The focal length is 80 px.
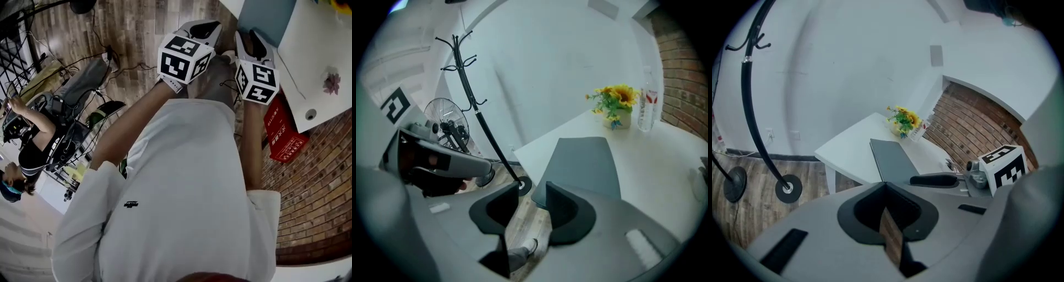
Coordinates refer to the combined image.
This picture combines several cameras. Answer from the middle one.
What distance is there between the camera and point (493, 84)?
2.585 ft

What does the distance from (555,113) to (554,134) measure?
44.9 cm

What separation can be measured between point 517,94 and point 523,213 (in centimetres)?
136.0

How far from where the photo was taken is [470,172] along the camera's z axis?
8.7 centimetres

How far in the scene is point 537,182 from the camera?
0.177 meters

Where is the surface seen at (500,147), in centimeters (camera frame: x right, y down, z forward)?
(-50.6, 13.0, 134.5)

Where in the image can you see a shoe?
(530, 247)

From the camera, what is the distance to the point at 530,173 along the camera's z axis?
8.23 inches

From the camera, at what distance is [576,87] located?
53.8 centimetres

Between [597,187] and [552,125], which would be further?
[552,125]

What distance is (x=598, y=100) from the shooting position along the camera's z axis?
26.1cm

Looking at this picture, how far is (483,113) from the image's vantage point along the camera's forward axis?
108.1 centimetres

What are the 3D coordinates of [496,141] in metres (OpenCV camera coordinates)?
(-0.554, 0.027, 1.297)

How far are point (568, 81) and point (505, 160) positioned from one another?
0.927m

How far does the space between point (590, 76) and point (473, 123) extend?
1.747 metres

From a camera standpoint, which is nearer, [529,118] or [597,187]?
[597,187]

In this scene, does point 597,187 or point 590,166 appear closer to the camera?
point 597,187

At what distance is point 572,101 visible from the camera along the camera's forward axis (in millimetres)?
603

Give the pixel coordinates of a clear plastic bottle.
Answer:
(646, 107)
